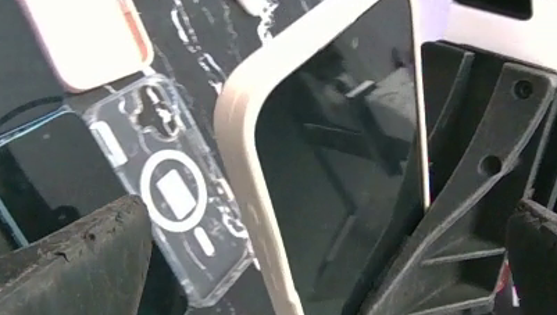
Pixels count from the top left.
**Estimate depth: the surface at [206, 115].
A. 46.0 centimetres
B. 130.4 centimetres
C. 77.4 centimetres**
A

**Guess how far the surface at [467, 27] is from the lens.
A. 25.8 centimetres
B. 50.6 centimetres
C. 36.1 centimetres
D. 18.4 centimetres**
A

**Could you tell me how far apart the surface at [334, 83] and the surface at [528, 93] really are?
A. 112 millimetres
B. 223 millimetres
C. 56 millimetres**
A

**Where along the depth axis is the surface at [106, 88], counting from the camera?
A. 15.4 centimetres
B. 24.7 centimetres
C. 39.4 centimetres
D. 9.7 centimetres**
C

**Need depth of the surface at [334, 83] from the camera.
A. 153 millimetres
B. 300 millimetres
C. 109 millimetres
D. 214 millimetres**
A

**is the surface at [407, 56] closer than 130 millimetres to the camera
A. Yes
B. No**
B

